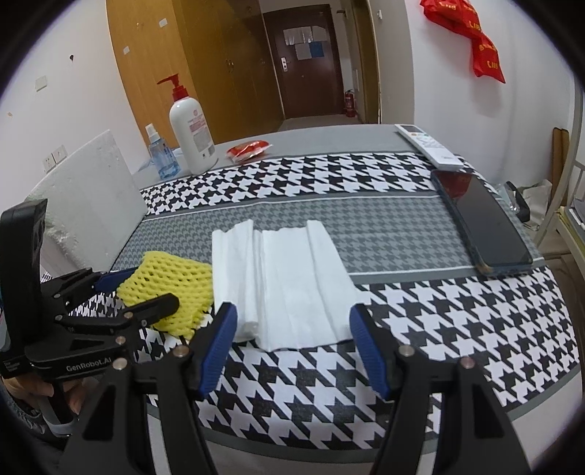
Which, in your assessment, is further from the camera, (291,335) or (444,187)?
(444,187)

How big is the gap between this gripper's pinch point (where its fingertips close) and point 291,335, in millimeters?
26

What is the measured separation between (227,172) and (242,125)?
5.923ft

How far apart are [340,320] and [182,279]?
0.137m

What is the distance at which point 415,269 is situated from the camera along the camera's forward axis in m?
0.161

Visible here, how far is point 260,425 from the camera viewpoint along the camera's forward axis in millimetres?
103

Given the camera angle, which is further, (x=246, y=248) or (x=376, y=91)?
(x=376, y=91)

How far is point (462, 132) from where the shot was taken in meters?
0.912

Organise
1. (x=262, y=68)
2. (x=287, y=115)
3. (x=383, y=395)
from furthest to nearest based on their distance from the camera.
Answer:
1. (x=287, y=115)
2. (x=262, y=68)
3. (x=383, y=395)

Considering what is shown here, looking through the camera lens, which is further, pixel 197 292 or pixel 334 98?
pixel 334 98

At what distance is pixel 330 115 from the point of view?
10.563ft

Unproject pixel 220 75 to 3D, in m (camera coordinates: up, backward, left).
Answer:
(1.372, -1.305, 0.575)

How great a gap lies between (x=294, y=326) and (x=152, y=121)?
1.762 meters

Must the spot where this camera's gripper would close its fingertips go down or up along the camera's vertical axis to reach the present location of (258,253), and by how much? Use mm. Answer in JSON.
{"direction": "up", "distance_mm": 33}

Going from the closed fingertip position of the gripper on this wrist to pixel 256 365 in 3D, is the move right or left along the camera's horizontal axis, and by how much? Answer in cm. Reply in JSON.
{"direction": "left", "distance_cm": 2.6}

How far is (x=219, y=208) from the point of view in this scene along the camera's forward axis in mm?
272

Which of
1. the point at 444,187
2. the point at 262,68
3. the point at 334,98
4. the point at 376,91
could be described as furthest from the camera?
the point at 334,98

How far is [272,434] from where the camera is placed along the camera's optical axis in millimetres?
98

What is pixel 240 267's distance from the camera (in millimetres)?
178

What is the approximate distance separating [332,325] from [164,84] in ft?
5.480

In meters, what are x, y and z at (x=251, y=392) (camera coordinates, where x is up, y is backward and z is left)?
(-0.091, -0.119, 0.026)

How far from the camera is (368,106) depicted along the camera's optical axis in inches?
85.18

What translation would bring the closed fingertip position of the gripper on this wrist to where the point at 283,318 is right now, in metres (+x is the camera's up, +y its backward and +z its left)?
(-0.013, -0.024, 0.008)

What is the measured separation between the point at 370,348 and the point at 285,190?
0.224m

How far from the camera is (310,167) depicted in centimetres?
30.7

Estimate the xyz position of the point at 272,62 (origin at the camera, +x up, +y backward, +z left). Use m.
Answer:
(2.970, -2.648, 0.334)

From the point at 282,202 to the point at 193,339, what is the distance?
0.641ft
